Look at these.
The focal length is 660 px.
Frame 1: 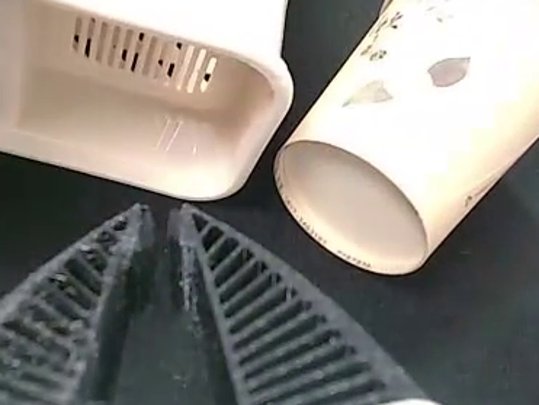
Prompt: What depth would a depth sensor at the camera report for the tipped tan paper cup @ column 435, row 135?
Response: The camera is 0.191 m from the tipped tan paper cup @ column 435, row 135.

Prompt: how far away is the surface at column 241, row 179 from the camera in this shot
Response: 0.209 m from the camera.

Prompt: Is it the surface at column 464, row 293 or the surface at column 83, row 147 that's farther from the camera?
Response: the surface at column 464, row 293

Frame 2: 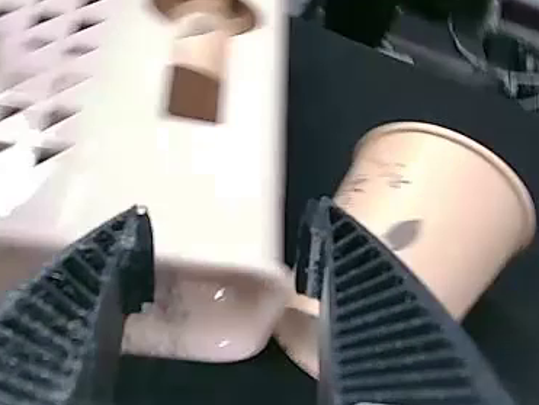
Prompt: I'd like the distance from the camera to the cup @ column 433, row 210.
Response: I'd say 0.241 m.

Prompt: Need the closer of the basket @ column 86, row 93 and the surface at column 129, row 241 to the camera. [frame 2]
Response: The surface at column 129, row 241, by the look of it.

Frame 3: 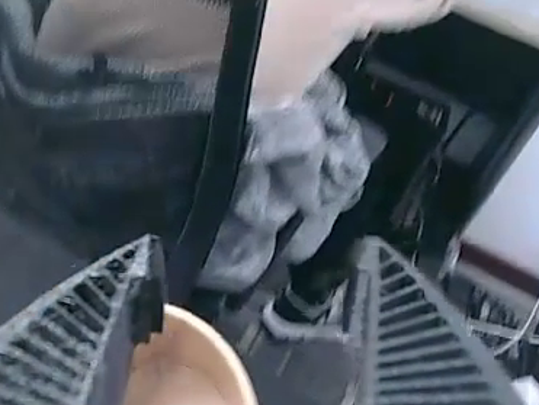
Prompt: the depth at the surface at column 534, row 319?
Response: It's about 1.803 m away.

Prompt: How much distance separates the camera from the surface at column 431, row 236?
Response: Roughly 1.893 m from the viewpoint.

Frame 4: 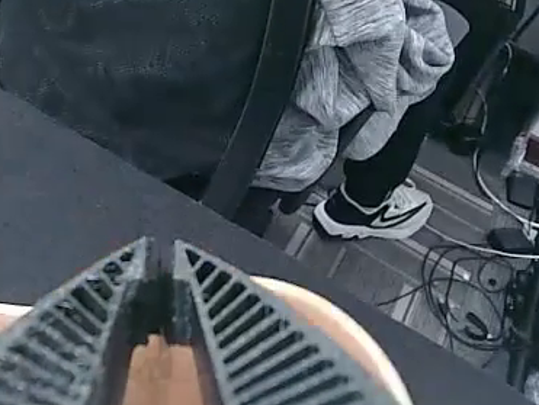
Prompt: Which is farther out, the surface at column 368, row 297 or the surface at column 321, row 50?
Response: The surface at column 368, row 297 sits farther back.

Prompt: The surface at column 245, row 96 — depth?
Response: It's roughly 0.702 m from the lens.

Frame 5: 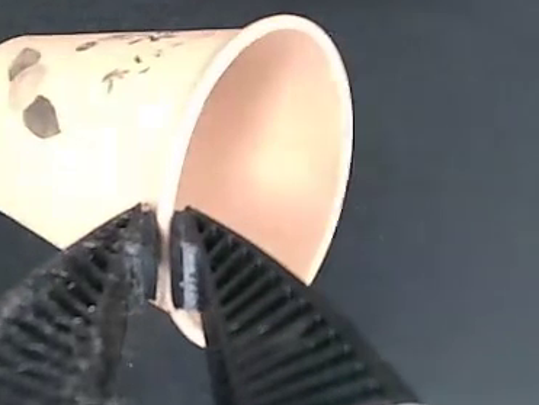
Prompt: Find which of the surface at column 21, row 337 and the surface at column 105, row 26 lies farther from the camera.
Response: My answer is the surface at column 105, row 26.

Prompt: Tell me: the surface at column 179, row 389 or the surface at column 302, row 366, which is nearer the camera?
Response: Should be the surface at column 302, row 366.

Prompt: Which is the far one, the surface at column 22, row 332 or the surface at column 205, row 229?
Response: Farther: the surface at column 205, row 229

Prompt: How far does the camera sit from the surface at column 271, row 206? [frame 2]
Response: Depth: 0.224 m.

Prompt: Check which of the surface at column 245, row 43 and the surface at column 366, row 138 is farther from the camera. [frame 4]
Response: The surface at column 366, row 138 is the more distant one.

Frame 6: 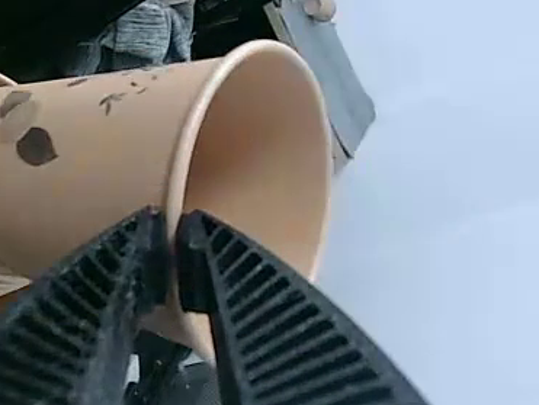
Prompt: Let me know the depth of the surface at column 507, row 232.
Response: Maybe 1.288 m.

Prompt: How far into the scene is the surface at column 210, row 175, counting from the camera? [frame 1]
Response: Estimated at 0.210 m.

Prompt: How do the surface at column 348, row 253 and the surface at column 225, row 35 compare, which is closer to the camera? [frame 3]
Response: I'd say the surface at column 225, row 35.

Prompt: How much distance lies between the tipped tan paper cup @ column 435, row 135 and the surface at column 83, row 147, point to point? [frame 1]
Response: That's roughly 0.103 m.

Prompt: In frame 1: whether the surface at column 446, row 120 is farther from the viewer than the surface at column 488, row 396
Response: No.

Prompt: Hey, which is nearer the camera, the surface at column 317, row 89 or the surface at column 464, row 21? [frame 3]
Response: It looks like the surface at column 317, row 89 is nearer.

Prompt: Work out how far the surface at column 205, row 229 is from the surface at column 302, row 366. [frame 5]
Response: About 0.041 m apart.

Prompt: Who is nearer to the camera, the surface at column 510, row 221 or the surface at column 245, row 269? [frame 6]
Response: The surface at column 245, row 269 is closer.

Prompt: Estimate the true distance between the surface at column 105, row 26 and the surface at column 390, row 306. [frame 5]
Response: It's about 0.207 m.

